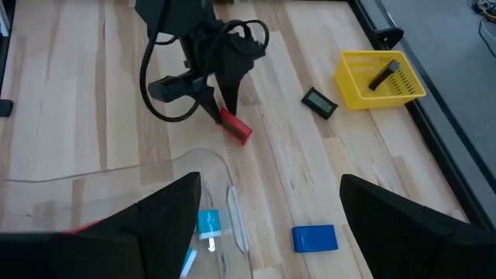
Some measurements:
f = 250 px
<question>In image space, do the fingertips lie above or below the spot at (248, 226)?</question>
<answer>above</answer>
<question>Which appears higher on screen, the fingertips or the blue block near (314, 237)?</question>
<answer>the fingertips</answer>
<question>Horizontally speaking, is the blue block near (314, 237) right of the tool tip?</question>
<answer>yes</answer>
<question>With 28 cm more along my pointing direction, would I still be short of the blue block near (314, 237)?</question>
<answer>no</answer>
